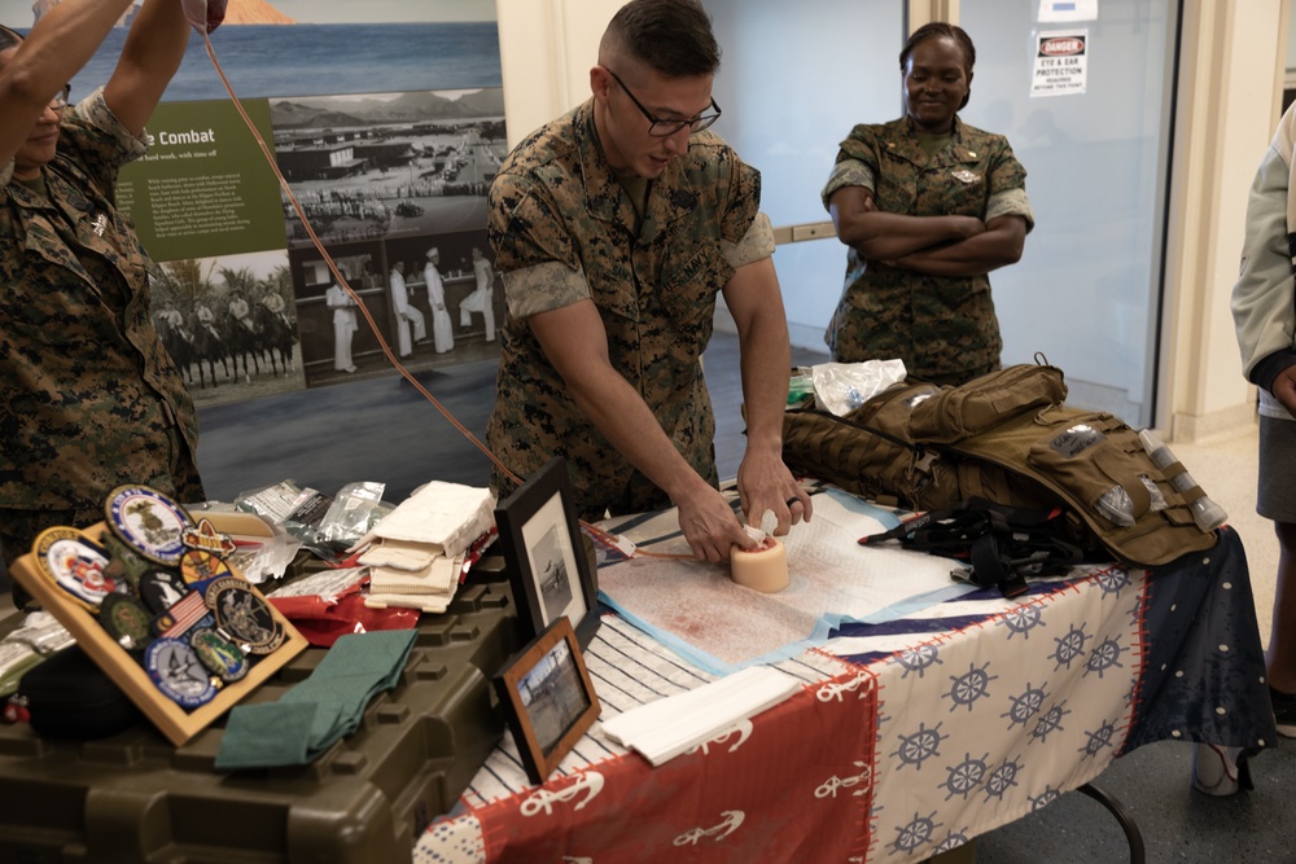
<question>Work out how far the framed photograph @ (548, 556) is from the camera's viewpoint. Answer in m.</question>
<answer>Approx. 2.004 metres</answer>
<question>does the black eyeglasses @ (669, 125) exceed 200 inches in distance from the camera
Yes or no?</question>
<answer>No</answer>
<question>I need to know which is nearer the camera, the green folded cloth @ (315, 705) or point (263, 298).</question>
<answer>The green folded cloth @ (315, 705)</answer>
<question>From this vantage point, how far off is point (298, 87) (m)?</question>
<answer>Approx. 3.175 metres</answer>
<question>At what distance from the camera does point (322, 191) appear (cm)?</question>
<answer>Approx. 325.3 centimetres</answer>
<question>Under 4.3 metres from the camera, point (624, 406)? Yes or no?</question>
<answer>Yes</answer>
